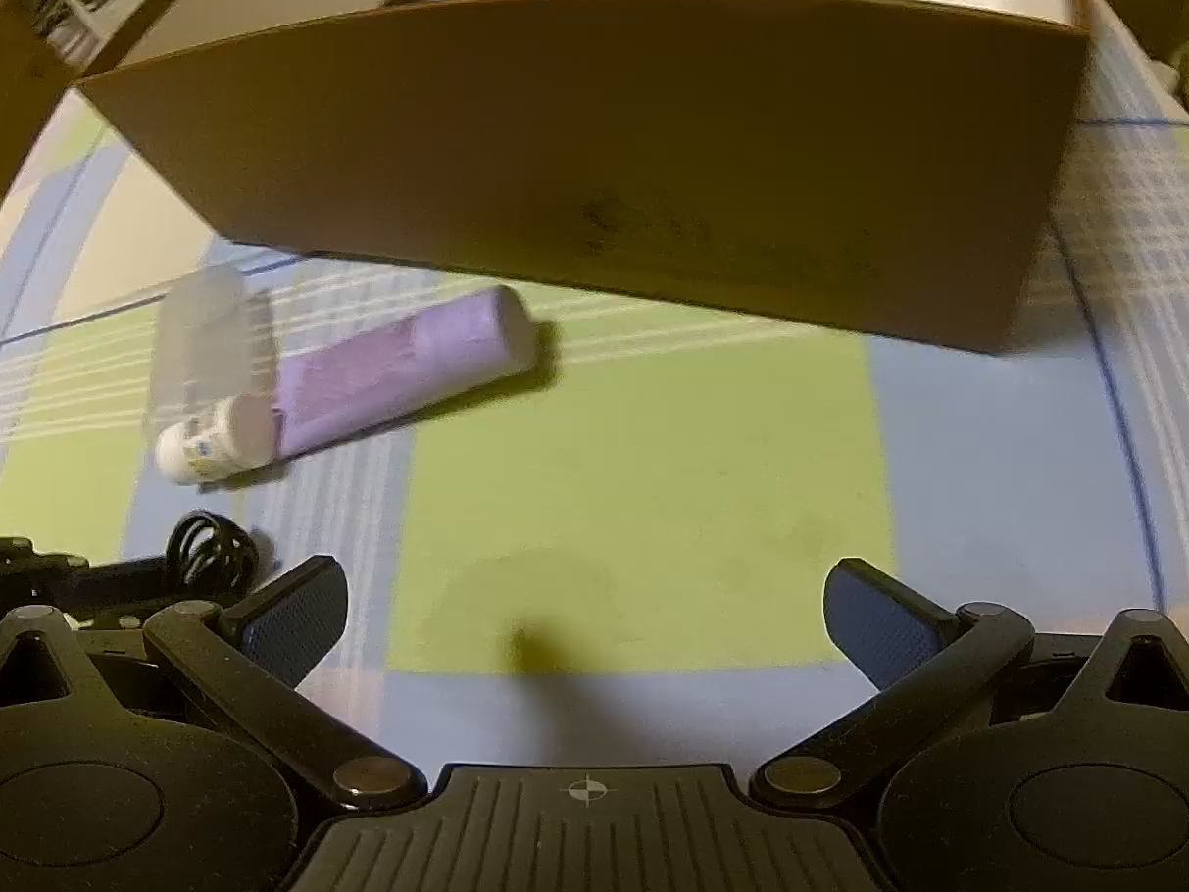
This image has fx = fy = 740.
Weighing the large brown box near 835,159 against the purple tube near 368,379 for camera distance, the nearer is the large brown box.
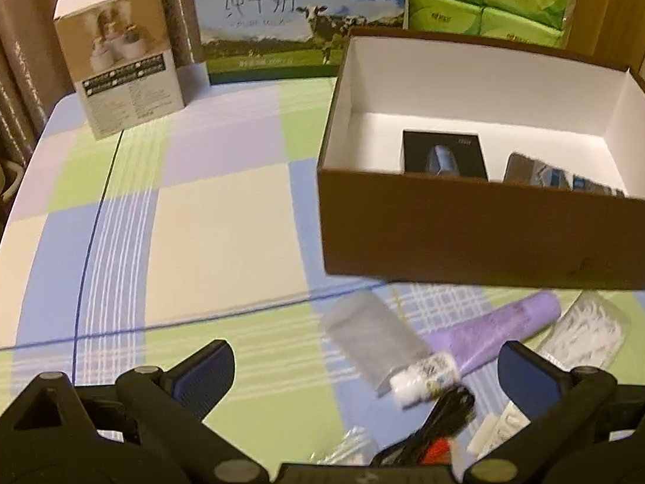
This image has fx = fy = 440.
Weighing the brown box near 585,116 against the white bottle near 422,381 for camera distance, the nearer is the white bottle.
